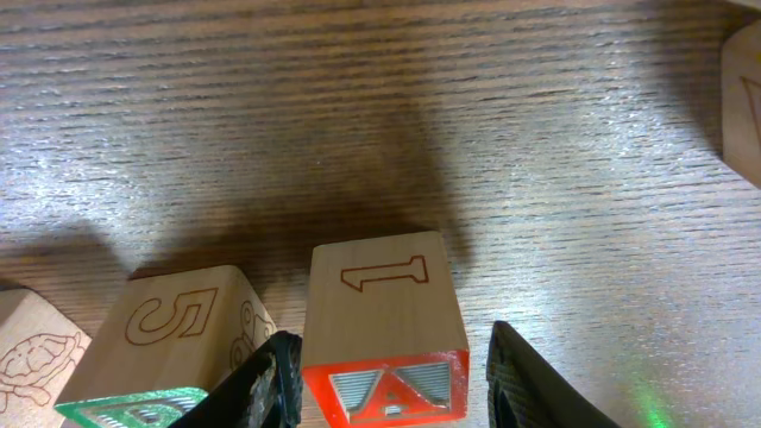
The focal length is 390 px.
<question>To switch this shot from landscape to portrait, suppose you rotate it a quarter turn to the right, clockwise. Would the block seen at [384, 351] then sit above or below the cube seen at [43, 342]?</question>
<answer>below</answer>
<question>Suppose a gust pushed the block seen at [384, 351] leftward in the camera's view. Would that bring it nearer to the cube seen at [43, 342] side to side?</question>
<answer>yes</answer>
